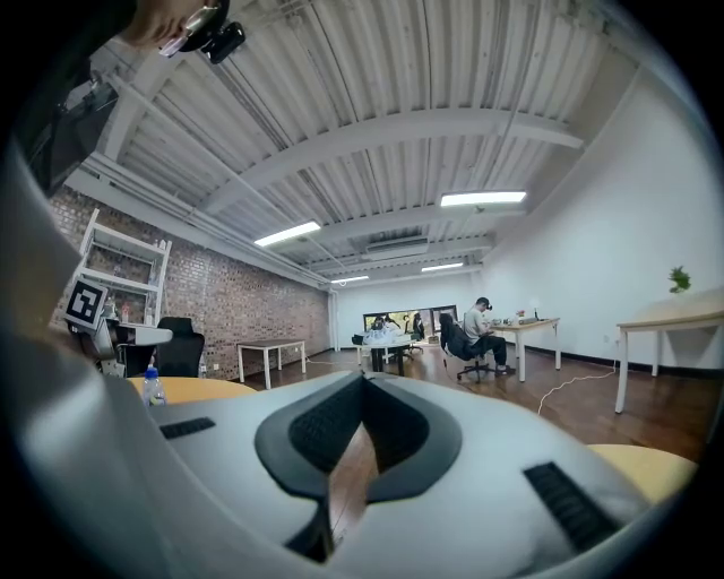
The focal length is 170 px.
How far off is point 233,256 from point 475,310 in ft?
13.738

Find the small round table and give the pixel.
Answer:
(645, 458)

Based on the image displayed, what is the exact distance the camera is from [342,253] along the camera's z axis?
174.14 inches

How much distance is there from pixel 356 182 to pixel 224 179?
177.5cm

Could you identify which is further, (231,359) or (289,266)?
(289,266)

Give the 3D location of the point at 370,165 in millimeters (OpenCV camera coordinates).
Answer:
(89, -1490, 1842)

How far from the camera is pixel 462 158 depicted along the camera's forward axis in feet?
5.522

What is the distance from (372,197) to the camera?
7.991ft

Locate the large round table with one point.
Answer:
(198, 388)

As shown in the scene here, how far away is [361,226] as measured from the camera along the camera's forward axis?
291.0cm

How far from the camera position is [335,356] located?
4848 mm

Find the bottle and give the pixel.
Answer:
(151, 388)

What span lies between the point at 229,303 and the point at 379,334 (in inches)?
103.45

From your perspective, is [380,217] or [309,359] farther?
[309,359]

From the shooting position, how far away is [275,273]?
385.4 cm

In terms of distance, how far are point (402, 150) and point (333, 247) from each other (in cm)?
272.2

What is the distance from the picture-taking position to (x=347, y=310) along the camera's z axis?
5.908m

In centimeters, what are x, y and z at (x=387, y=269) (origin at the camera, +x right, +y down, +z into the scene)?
(76.6, -57.0, 537.9)

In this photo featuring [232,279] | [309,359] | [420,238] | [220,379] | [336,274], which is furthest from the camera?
[336,274]

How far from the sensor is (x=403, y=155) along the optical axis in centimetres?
170.0
